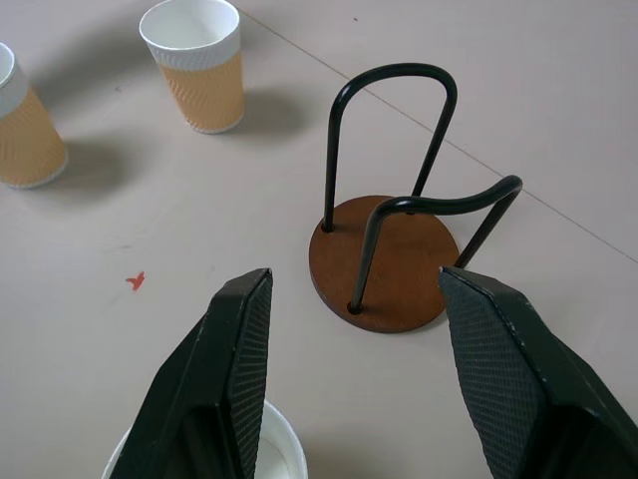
closest to lens, the surface at 221,263 or the surface at 178,126 - the surface at 221,263
measured depth of the surface at 333,247 - 0.280 meters
distance from camera to the surface at 226,247 - 0.284 meters
the surface at 118,296 depth estimate - 0.263 meters
measured depth of the surface at 165,188 - 0.312 meters
